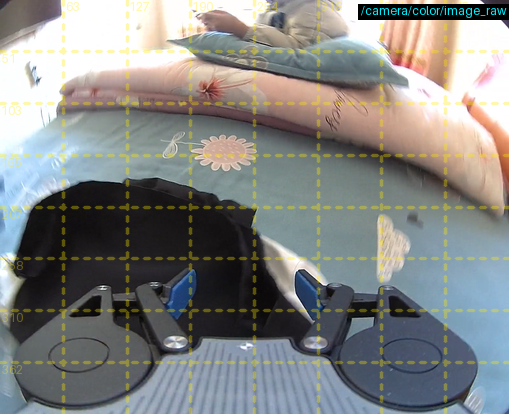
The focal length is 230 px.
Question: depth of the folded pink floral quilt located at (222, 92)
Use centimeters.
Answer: approximately 56.4 centimeters

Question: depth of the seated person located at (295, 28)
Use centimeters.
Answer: approximately 55.5 centimeters

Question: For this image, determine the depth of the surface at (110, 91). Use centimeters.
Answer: approximately 73.1 centimeters

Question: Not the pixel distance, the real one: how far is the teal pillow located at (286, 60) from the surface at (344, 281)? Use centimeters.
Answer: approximately 53.9 centimeters

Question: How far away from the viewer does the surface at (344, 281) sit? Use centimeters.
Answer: approximately 30.8 centimeters

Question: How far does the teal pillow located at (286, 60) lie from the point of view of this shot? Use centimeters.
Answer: approximately 51.2 centimeters

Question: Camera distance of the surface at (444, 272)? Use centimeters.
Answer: approximately 30.5 centimeters

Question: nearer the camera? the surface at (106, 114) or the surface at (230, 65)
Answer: the surface at (230, 65)

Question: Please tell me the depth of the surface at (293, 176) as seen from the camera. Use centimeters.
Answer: approximately 46.7 centimeters

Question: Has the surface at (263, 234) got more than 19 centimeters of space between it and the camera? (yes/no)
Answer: yes

